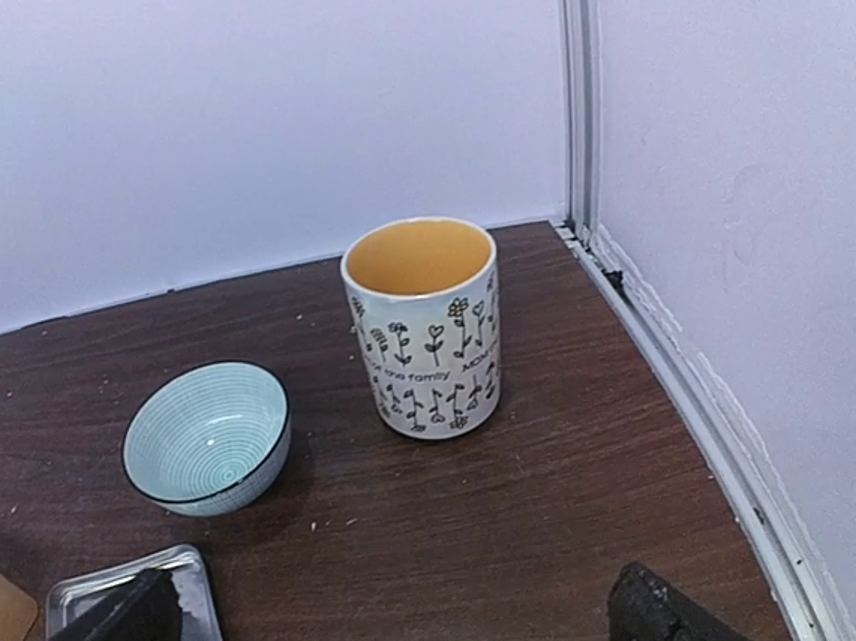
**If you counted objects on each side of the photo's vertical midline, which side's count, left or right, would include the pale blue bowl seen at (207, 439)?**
Left.

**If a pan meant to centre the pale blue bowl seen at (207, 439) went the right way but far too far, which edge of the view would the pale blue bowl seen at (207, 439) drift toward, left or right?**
Right.

